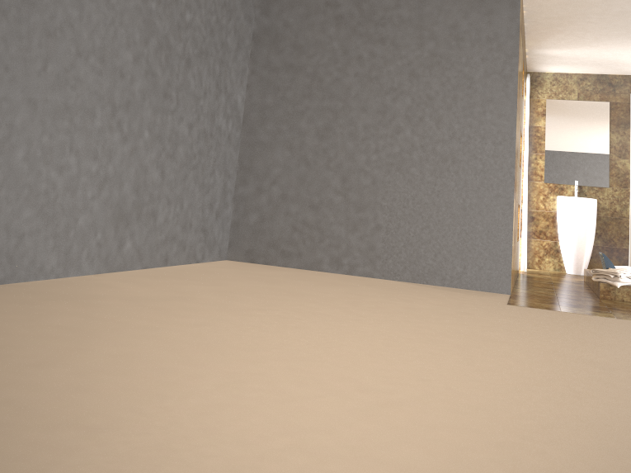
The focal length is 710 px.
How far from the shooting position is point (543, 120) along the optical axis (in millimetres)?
9149

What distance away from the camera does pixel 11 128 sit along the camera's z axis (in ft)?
11.6

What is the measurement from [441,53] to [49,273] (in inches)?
135

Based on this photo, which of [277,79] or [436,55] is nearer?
[436,55]

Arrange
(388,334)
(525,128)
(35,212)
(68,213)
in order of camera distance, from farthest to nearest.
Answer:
(525,128), (68,213), (35,212), (388,334)

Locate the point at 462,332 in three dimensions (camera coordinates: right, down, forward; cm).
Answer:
(70, 43, 359)

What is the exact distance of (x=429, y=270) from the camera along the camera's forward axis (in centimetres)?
580

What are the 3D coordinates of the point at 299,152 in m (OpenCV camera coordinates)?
(-0.14, -0.70, 6.10)

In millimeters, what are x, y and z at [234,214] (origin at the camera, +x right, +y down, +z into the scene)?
(-693, -195, 6275)

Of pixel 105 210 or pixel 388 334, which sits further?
pixel 105 210

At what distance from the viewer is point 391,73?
586cm

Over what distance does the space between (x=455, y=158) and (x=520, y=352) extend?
9.06 feet

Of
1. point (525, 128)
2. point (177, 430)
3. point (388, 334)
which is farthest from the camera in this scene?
point (525, 128)

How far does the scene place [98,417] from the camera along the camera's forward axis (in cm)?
180

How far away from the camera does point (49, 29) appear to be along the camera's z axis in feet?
12.0

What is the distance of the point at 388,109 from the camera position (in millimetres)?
5871

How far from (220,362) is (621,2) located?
5.15 metres

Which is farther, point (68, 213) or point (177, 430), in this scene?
point (68, 213)

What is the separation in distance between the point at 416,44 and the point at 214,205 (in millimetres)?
2134

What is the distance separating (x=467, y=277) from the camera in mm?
5719

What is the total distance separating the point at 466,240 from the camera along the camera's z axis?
5.71 m

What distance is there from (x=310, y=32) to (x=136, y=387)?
4.53 meters

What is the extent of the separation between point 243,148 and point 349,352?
366cm
